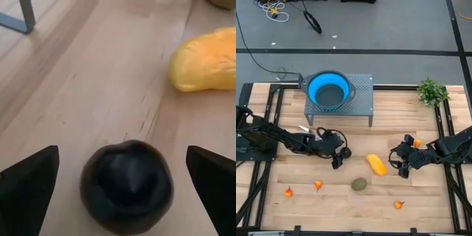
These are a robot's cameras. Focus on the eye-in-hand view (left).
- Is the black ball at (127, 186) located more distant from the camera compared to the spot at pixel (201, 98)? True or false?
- false
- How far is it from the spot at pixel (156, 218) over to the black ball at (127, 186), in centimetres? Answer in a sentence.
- Measured in 3D, the distance from the spot at pixel (156, 218) to the black ball at (127, 186) is 2.7 cm.
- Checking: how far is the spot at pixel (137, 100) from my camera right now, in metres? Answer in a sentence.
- Looking through the camera, the spot at pixel (137, 100) is about 0.205 m away.
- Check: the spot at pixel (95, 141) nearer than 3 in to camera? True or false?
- false
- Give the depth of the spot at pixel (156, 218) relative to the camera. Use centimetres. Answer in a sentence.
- The range from the camera to the spot at pixel (156, 218) is 12.2 cm.
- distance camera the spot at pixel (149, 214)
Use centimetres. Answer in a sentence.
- Relative to the camera, the spot at pixel (149, 214) sits at a depth of 11.7 cm.
